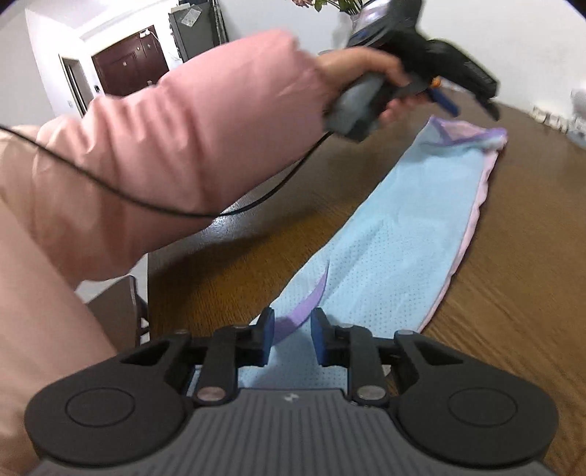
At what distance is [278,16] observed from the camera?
1302 millimetres

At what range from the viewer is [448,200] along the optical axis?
9.26 inches

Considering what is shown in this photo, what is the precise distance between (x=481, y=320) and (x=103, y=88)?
4870mm

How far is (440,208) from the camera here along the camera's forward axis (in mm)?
231

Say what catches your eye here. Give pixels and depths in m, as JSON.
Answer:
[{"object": "table", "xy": [513, 293], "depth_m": 0.158}]

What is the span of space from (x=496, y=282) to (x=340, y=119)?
0.639 feet

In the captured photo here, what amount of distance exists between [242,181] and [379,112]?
0.472ft

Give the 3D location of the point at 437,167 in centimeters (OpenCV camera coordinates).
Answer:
(17.1, -9.5, 28.0)

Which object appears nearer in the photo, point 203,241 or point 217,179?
point 217,179

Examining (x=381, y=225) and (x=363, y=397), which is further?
(x=381, y=225)

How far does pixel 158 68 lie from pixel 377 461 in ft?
15.72

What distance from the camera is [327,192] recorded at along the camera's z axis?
0.31m

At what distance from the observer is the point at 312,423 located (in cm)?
4.5

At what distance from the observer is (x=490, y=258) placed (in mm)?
188

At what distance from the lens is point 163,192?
0.623ft

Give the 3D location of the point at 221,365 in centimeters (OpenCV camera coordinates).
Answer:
(-2.0, 3.2, 6.7)

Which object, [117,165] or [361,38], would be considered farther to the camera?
[361,38]

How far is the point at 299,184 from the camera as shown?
34.1cm
